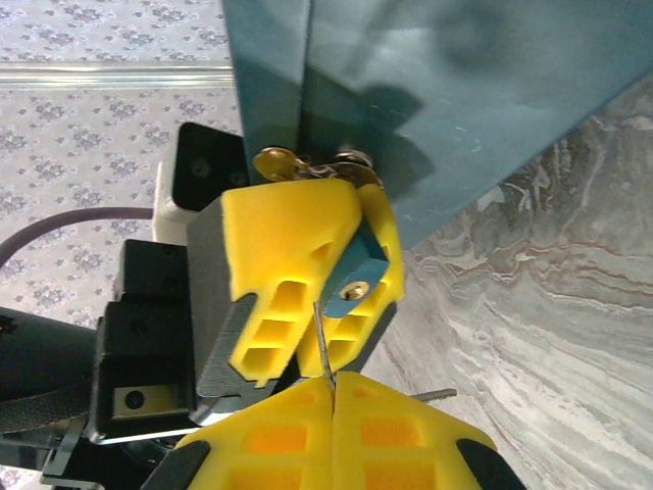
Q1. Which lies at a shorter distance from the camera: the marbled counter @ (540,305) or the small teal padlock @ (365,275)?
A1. the small teal padlock

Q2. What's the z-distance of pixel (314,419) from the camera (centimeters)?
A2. about 7.1 centimeters

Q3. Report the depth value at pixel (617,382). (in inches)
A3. about 4.8 inches

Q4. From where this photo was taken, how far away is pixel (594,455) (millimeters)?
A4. about 132 millimeters

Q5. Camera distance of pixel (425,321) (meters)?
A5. about 0.266 meters

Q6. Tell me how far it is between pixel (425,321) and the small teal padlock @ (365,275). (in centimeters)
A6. about 17.6 centimeters

